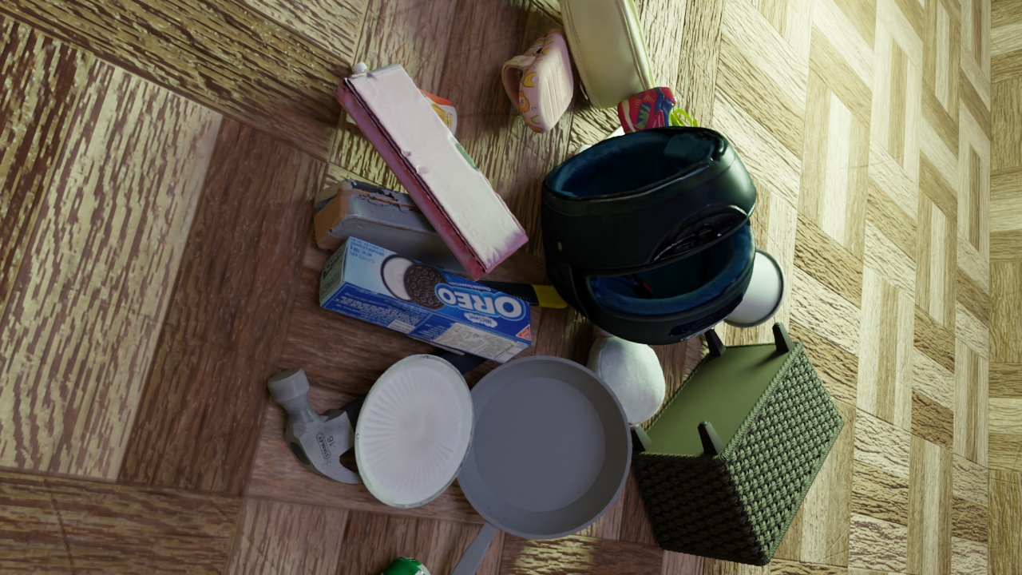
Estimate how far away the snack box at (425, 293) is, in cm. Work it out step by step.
Edge pixels: (322, 268), (531, 339)
Real span across the view ≈ 23.0 cm
Apparent span = √((531 − 322)² + (339 − 268)²) = 221 px
Focal length ≈ 730 px
Distance from the camera = focal length × real span / apparent span = 730 × 23.0 / 221 = 76.0 cm
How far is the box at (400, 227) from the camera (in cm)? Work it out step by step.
Edge pixels: (315, 241), (467, 270)
Real span across the view ≈ 16.3 cm
Apparent span = √((467 − 315)² + (270 − 241)²) = 155 px
Distance from the camera = focal length × real span / apparent span = 730 × 16.3 / 155 = 76.8 cm
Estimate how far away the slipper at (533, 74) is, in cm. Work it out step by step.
Edge pixels: (508, 60), (554, 127)
Real span across the view ≈ 10.1 cm
Apparent span = √((554 − 508)² + (127 − 60)²) = 81 px
Distance from the camera = focal length × real span / apparent span = 730 × 10.1 / 81 = 91.0 cm
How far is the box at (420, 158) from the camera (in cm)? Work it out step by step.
Edge pixels: (360, 71), (502, 261)
Real span across the view ≈ 24.0 cm
Apparent span = √((502 − 360)² + (261 − 71)²) = 237 px
Distance from the camera = focal length × real span / apparent span = 730 × 24.0 / 237 = 73.9 cm
